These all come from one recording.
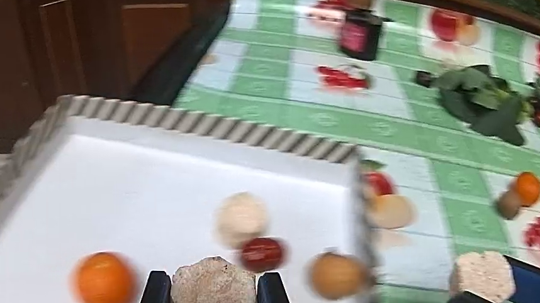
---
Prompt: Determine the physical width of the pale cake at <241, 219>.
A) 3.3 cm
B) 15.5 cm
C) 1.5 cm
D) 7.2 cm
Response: A

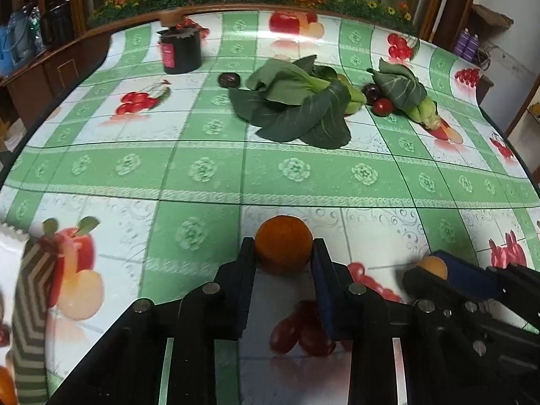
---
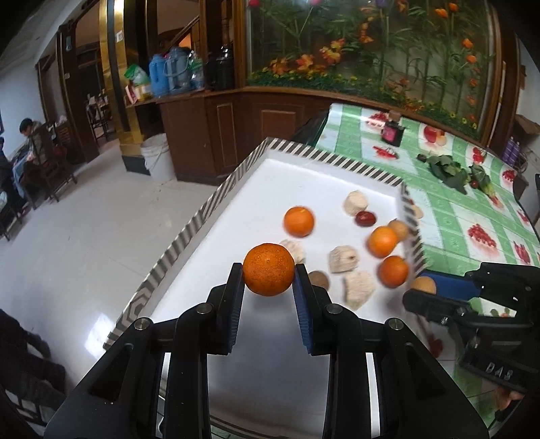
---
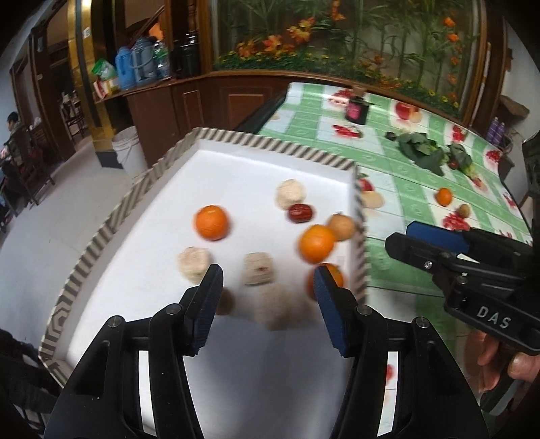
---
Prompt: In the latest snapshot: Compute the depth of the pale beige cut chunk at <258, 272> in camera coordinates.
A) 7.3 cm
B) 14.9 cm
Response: B

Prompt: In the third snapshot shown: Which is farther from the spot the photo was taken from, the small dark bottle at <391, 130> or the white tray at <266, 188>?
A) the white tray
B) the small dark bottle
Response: B

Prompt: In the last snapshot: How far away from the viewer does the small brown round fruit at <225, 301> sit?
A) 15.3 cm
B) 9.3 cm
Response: A

